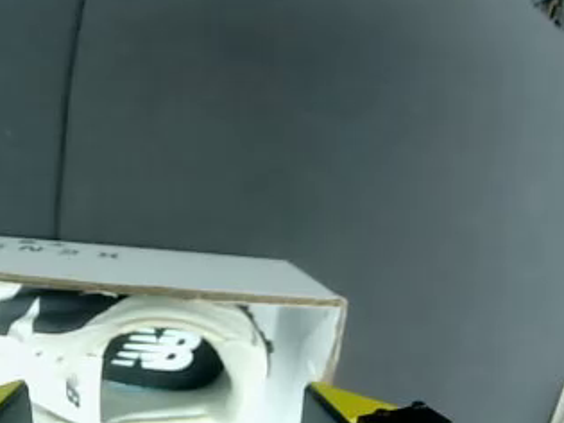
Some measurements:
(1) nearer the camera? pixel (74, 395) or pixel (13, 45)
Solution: pixel (74, 395)
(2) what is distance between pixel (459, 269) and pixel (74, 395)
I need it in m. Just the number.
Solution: 0.367
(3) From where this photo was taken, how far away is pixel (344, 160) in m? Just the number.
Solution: 0.315
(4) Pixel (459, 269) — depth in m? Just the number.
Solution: 0.370
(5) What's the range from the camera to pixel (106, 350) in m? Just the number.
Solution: 0.173
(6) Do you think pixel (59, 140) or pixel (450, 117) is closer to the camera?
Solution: pixel (59, 140)
